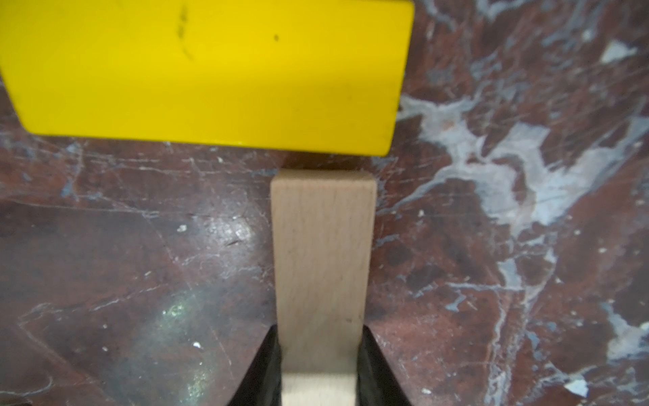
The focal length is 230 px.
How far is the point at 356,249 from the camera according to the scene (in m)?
0.07

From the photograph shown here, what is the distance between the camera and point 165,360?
0.11m

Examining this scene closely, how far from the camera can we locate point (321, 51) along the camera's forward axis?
0.05 meters

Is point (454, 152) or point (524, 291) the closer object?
point (454, 152)

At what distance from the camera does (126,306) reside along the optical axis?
0.320ft

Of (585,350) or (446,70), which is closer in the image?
(446,70)

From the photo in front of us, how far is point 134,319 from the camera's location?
0.10m

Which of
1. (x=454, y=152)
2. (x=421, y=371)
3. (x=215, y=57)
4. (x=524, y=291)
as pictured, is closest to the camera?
(x=215, y=57)

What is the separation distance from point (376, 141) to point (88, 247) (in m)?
0.11

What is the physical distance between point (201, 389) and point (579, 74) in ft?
0.63

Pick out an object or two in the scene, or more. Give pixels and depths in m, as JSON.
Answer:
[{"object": "held pale wood bar", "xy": [323, 253], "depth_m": 0.068}]

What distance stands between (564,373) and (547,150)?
11.6cm

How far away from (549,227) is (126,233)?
15.4 centimetres

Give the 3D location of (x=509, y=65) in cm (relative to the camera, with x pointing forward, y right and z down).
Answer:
(6.3, 5.3, -3.6)

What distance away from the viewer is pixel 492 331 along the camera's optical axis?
10.3 cm

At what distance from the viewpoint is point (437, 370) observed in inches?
4.48

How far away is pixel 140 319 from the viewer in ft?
0.33

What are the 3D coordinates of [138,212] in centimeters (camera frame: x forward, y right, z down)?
(8.0, -6.3, 0.3)
